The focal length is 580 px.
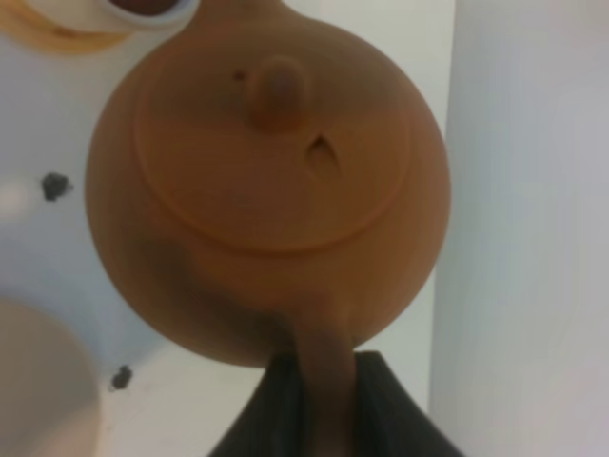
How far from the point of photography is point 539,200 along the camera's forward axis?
16.66 inches

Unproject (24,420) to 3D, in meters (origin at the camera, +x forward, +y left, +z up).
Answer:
(0.199, 0.096, -0.065)

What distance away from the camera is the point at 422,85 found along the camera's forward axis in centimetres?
37.3

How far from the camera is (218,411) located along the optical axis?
28.0cm

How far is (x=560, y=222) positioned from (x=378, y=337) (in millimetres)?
158

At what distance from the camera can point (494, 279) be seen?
45.8 cm

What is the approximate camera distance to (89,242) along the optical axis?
0.689ft

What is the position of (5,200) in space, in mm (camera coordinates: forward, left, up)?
(184, 95, 9)

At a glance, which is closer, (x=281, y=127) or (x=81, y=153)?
(x=281, y=127)

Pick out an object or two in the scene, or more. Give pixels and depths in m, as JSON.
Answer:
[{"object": "teapot", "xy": [267, 182], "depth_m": 0.122}, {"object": "pale beige coaster", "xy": [38, 382], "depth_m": 0.203}]

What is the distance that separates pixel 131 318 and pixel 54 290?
3.6cm

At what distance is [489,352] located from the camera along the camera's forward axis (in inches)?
18.84

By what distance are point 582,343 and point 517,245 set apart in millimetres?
86

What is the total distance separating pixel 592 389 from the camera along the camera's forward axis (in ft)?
1.440

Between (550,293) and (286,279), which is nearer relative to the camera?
(286,279)

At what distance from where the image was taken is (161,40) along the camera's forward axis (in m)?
0.218

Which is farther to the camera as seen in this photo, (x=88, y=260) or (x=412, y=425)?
(x=88, y=260)

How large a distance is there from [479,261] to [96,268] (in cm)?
32.4
